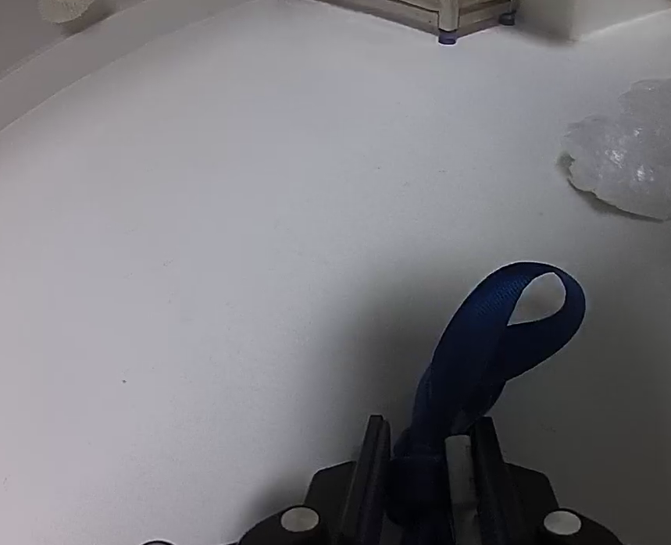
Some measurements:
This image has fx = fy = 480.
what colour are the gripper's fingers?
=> black
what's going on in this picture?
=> a black gripper is holding a looped fabric strap over a plain white surface, with a crumpled clear plastic-looking thing off to the right.
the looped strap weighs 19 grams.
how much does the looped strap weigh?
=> the looped strap weighs 19 grams.
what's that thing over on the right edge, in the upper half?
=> it looks like a crumpled piece of clear or whitish plastic.
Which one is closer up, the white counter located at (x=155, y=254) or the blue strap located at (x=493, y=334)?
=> blue strap
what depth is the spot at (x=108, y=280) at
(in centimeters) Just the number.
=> 18.3
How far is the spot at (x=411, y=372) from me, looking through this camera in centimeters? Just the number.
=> 14.1
